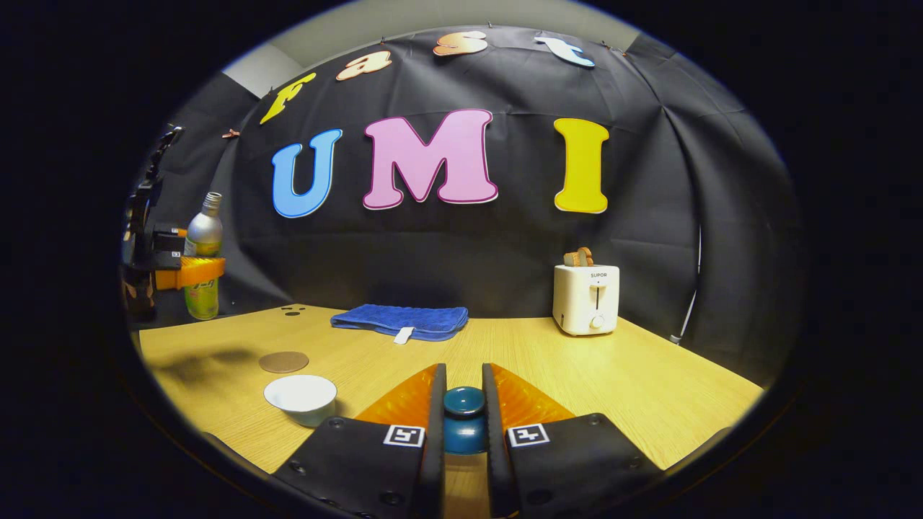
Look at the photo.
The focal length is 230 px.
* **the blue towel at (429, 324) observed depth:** 52.3 centimeters.
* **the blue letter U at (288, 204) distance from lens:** 61.6 centimeters.
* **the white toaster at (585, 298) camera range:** 41.0 centimeters.
